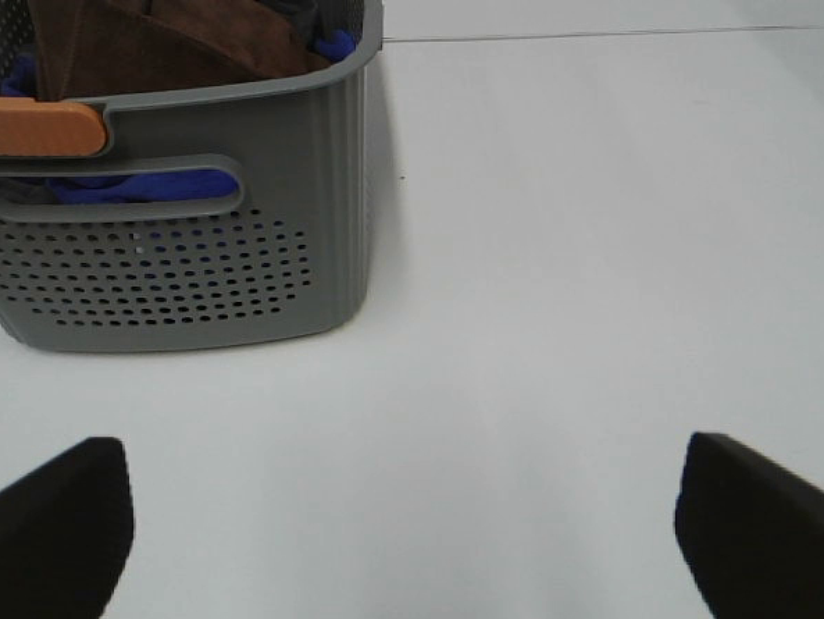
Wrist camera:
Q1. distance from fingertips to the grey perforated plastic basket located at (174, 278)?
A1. Approx. 11.4 inches.

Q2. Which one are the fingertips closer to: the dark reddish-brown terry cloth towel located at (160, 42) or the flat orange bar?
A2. The flat orange bar.

